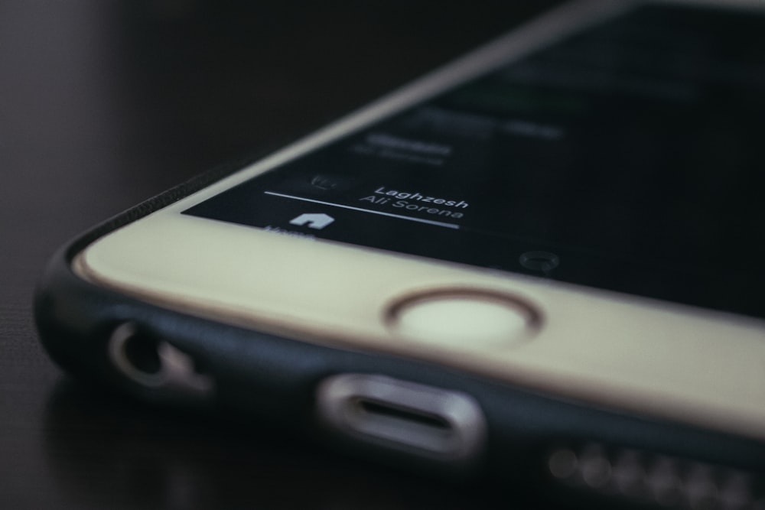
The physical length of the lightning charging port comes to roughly 1.1 centimeters.
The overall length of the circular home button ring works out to 1.1 centimeters.
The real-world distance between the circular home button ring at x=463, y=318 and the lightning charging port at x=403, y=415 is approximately 1.0 centimeters.
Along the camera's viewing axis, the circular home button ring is 10.3 centimeters out.
